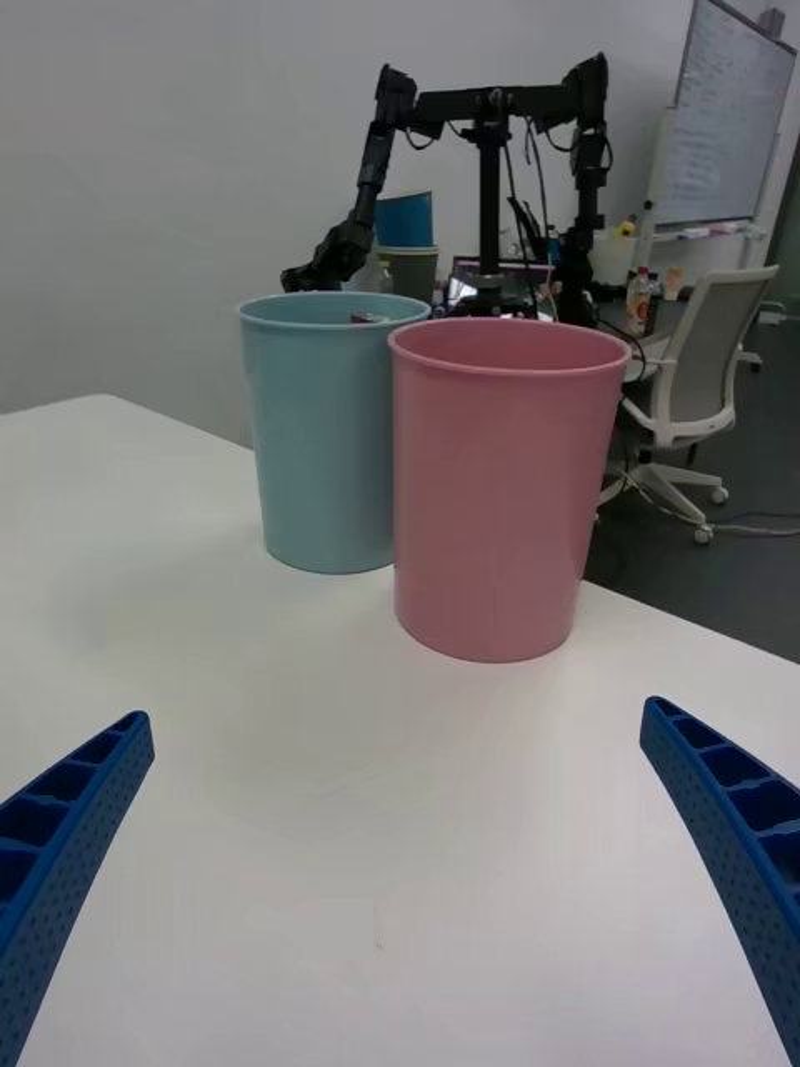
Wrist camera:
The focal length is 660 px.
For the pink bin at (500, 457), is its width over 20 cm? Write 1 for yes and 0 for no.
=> 0
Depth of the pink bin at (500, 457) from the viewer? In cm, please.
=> 40.6 cm
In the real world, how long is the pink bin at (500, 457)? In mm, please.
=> 263 mm
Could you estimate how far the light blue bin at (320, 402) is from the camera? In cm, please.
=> 51.4 cm
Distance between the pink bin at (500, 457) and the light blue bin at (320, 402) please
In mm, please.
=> 173 mm
